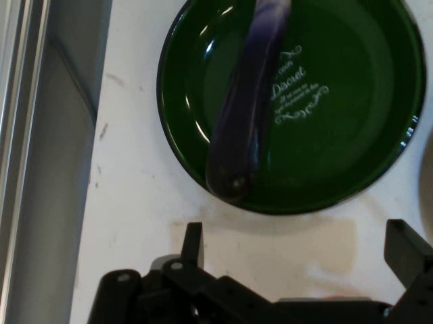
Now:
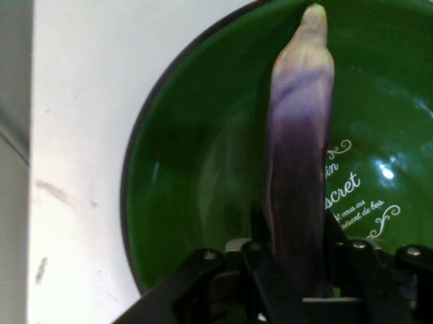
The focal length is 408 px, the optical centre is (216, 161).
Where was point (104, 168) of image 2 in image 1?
[149, 66]
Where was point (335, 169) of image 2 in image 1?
[291, 64]
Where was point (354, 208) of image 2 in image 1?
[300, 88]
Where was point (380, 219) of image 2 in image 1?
[315, 95]
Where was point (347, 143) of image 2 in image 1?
[299, 47]
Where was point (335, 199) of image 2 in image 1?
[289, 83]
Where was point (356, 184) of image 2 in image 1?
[303, 73]
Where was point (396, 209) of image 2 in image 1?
[325, 88]
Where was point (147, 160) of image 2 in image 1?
[175, 54]
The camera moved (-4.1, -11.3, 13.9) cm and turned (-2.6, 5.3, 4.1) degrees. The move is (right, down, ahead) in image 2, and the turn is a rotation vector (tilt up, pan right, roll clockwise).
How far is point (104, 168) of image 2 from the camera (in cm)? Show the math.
In image 1: (149, 66)
Lens distortion: small
Corrected for the turn = (149, 66) rotated by (2.6, -5.3, -4.1) degrees = (101, 51)
Shift in y = 51 - 168 = -117 px
Pixels from centre = 51 - 161 = -110 px
Depth = (focal length * move down - pixels from centre * move ahead) / shift = (408 * (-11.3) - (-110) * 13.9) / (-117) = (-4610.4 - (-1529)) / (-117) = -3081.4 / (-117) = 26.3 cm
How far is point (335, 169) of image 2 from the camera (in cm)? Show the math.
In image 1: (291, 64)
Lens distortion: small
Corrected for the turn = (291, 64) rotated by (2.6, -5.3, -4.1) degrees = (245, 42)
Shift in y = 42 - 169 = -127 px
Pixels from centre = 42 - 161 = -119 px
Depth = (focal length * move down - pixels from centre * move ahead) / shift = (408 * (-11.3) - (-119) * 13.9) / (-127) = (-4610.4 - (-1654.1)) / (-127) = -2956.3 / (-127) = 23.3 cm
